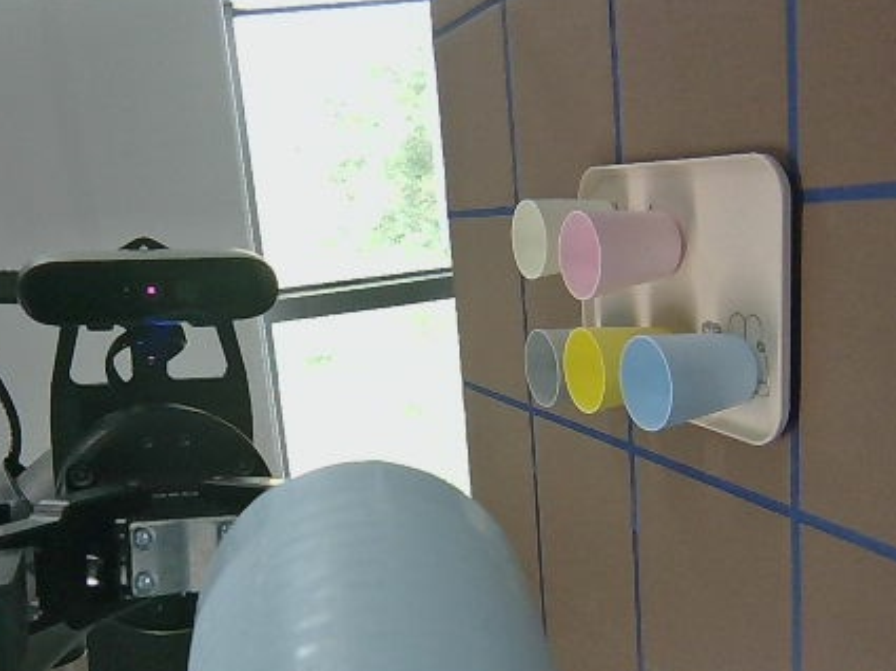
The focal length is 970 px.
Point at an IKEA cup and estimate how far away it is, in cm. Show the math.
Position in the image: (591, 359)
Edge pixels: (614, 328), (614, 406)
Size in the image = 406 - 328 = 78 px
Actual size ~ 6.8 cm
Distance = focal length * actual size / size in the image = 970 * 6.8 / 78 = 84.6 cm
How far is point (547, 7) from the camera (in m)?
1.004
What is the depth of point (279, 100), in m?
2.595
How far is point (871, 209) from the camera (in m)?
0.623
